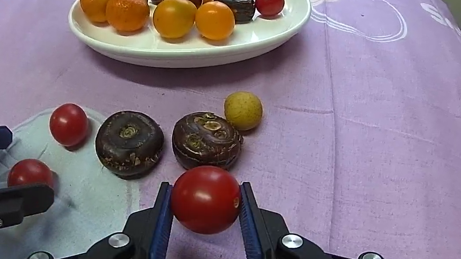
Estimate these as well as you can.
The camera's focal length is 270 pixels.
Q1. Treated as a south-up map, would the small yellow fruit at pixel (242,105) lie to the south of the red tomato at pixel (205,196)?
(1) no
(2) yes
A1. 2

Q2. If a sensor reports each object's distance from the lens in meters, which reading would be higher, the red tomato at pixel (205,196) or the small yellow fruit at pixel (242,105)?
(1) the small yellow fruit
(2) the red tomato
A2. 1

